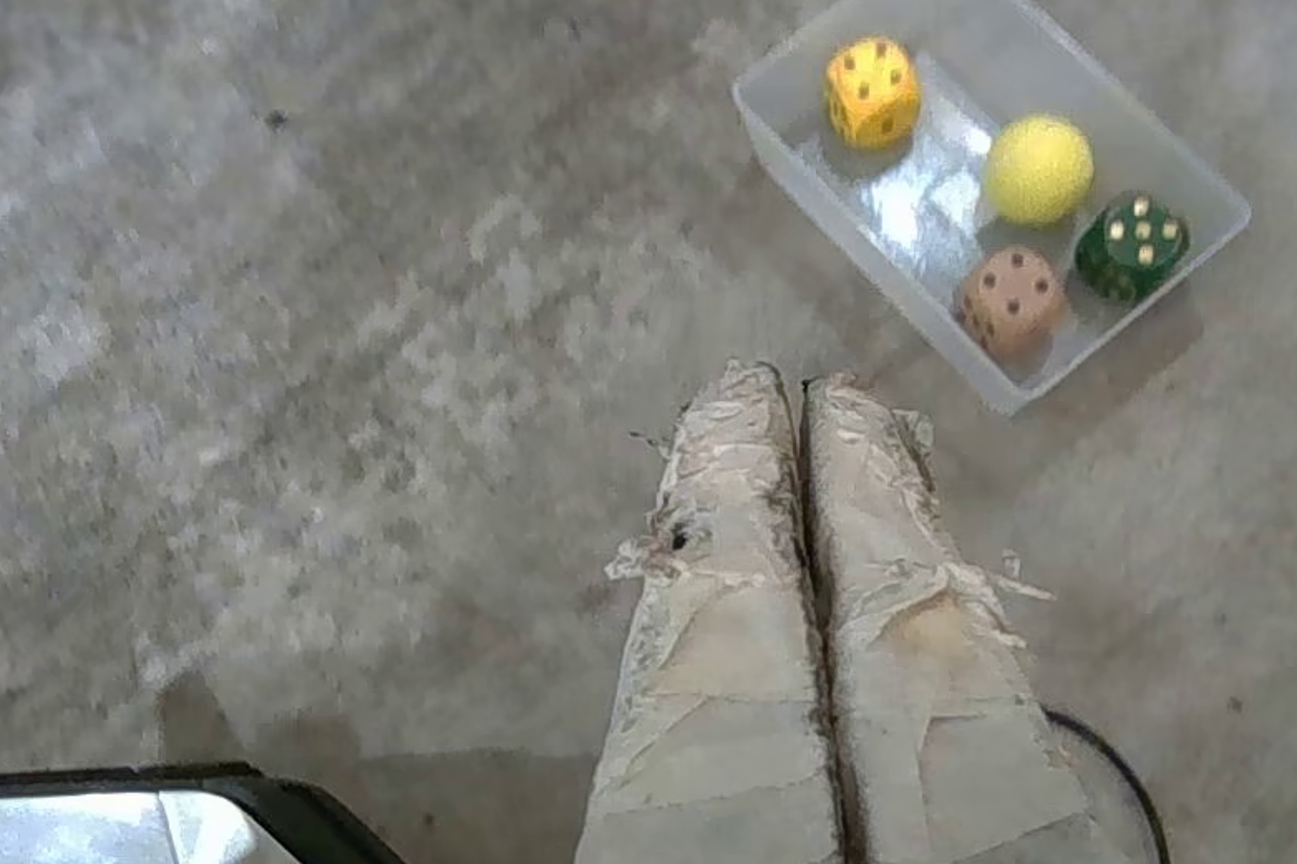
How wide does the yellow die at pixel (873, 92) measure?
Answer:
6 centimetres
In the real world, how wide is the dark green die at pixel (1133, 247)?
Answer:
6 centimetres
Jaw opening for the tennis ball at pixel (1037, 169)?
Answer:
6 centimetres
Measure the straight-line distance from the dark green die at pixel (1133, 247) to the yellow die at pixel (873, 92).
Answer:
19 centimetres
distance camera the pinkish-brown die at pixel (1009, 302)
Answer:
63 centimetres
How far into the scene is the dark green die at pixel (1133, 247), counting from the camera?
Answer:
63 centimetres
